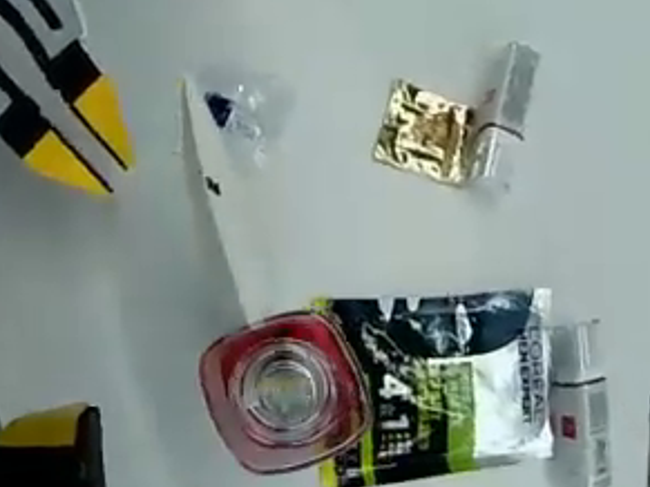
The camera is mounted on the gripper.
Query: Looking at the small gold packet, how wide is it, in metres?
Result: 0.058
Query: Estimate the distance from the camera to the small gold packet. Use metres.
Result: 0.326
